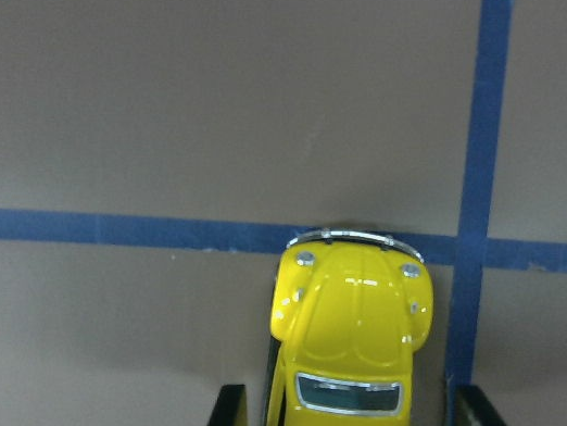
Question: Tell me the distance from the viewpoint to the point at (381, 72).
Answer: Around 6.3 inches

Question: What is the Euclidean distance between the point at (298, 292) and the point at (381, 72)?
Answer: Around 3.0 inches

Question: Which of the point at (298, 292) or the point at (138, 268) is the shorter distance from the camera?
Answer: The point at (298, 292)

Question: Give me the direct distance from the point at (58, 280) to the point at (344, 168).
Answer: Around 4.0 inches

